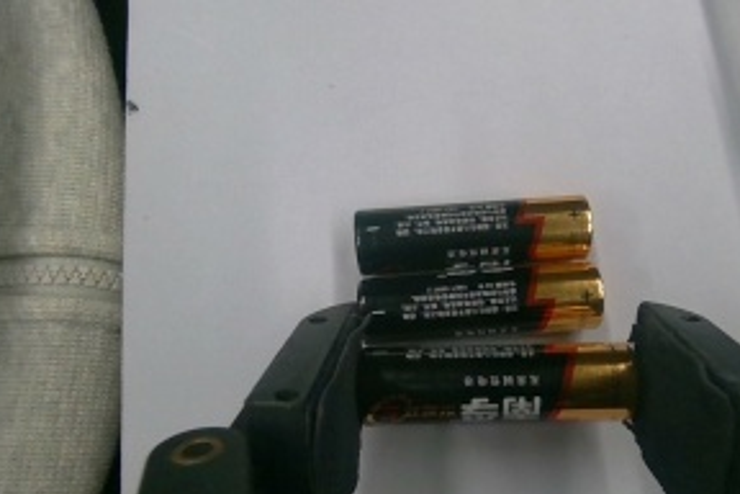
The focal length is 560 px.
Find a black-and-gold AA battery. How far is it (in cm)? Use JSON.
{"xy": [463, 382], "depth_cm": 8.4}
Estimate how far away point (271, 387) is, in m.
0.07
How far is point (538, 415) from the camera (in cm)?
8.6
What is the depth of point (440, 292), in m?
0.11
